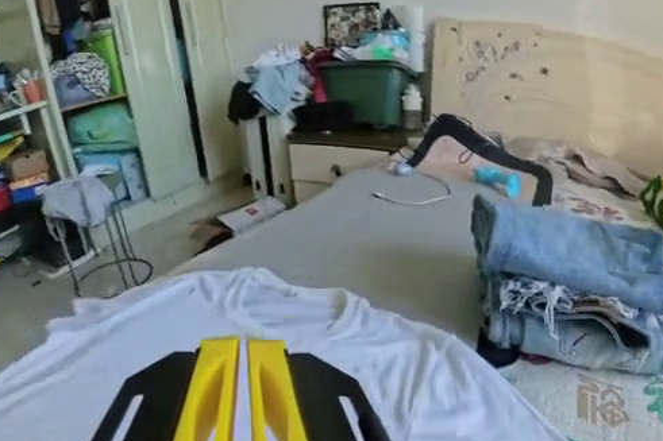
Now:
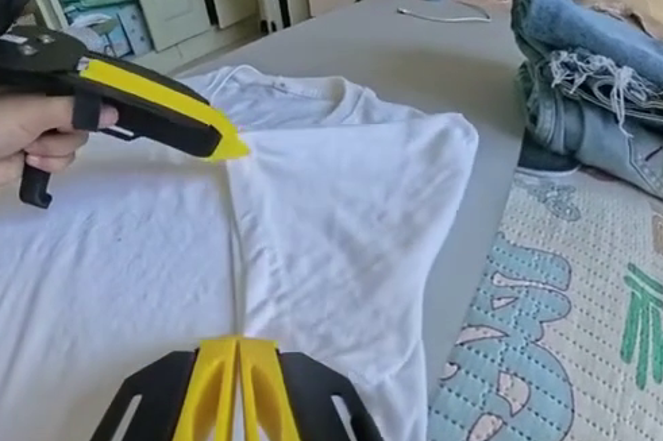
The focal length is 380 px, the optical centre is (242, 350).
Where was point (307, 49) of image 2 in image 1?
[303, 244]
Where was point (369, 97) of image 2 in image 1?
[365, 306]
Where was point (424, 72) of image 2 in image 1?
[401, 272]
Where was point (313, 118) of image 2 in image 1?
[324, 323]
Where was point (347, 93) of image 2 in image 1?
[349, 303]
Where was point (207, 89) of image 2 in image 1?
[232, 287]
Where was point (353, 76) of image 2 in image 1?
[348, 283]
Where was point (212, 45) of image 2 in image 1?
[201, 195]
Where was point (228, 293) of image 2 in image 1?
out of view
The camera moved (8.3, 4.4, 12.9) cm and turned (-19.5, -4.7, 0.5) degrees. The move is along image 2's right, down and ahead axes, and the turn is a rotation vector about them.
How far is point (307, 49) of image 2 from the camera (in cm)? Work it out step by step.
In image 1: (303, 244)
Lens distortion: too large to triangulate
Depth: about 54.3 cm
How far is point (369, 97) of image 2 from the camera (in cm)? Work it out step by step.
In image 1: (365, 306)
Lens distortion: too large to triangulate
Depth: about 35.5 cm
